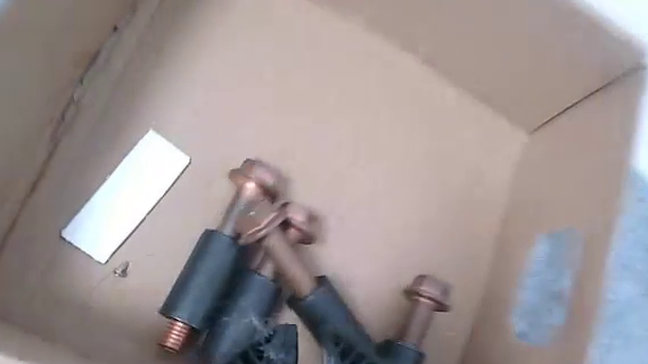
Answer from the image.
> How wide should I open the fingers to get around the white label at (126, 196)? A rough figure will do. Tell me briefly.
Looks like 2 cm.
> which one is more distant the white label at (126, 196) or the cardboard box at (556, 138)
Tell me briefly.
The cardboard box is further.
